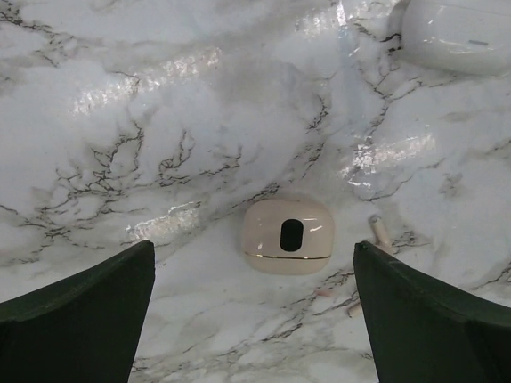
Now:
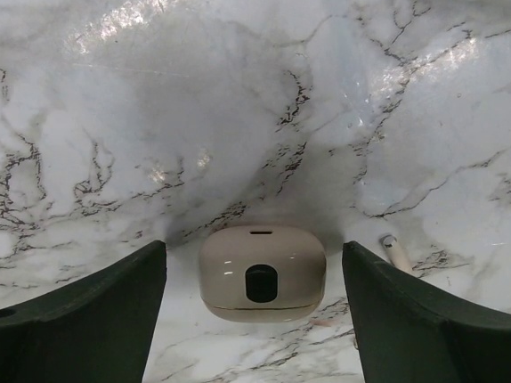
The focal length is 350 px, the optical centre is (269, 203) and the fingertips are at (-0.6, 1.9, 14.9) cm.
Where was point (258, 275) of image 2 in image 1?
[290, 228]
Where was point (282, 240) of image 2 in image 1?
[307, 205]
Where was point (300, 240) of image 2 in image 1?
[319, 208]
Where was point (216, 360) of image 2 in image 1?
[234, 330]
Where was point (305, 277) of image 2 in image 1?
[322, 233]
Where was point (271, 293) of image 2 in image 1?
[297, 243]
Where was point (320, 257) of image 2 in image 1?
[331, 220]
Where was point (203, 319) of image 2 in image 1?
[230, 285]
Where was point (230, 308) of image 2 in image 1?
[265, 256]
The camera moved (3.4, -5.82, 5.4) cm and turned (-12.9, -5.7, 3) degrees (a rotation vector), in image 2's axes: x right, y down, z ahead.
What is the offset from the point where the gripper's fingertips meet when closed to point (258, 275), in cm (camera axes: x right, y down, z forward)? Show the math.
Same point in image 1: (290, 228)
Lens distortion: small
Without the rotation = (290, 228) rotated by (12.9, 5.7, -3) degrees = (325, 146)
Shift in y = 146 - 275 = -129 px
Pixels from centre = 146 - 203 = -57 px
Depth = (focal length * move down - pixels from centre * move ahead) / shift = (350 * (-5.82) - (-57) * 5.4) / (-129) = (-2037 - (-307.8)) / (-129) = -1729.2 / (-129) = 13.4 cm
Right of the camera = (x - centre x) * depth / focal length = (258 - 269) * 13.4 / 350 = -0.4 cm
Down from the camera = (y - centre y) * depth / focal length = (275 - 203) * 13.4 / 350 = 2.8 cm
Offset = (right, down, depth) - fingertips = (-0.4, 2.8, 13.4) - (-0.6, 1.9, 14.9) = (0.2, 0.9, -1.5) cm
Would closing now pinch that exact spot? yes
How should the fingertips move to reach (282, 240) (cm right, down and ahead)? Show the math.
Same point in image 1: (307, 205)
Lens distortion: small
Without the rotation = (307, 205) rotated by (12.9, 5.7, -3) degrees = (342, 121)
Shift in y = 121 - 240 = -119 px
Pixels from centre = 121 - 203 = -82 px
Depth = (focal length * move down - pixels from centre * move ahead) / shift = (350 * (-5.82) - (-82) * 5.4) / (-119) = (-2037 - (-442.8)) / (-119) = -1594.2 / (-119) = 13.4 cm
Right of the camera = (x - centre x) * depth / focal length = (282 - 269) * 13.4 / 350 = 0.5 cm
Down from the camera = (y - centre y) * depth / focal length = (240 - 203) * 13.4 / 350 = 1.4 cm
Offset = (right, down, depth) - fingertips = (0.5, 1.4, 13.4) - (-0.6, 1.9, 14.9) = (1.1, -0.5, -1.5) cm
Would closing now pinch that exact spot? maybe
